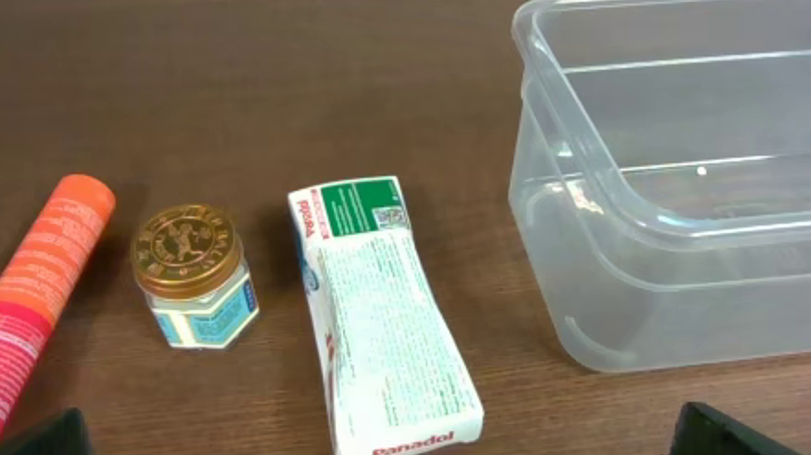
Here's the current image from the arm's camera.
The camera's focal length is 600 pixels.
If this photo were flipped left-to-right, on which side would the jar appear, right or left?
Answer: right
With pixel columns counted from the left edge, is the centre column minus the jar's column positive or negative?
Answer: positive
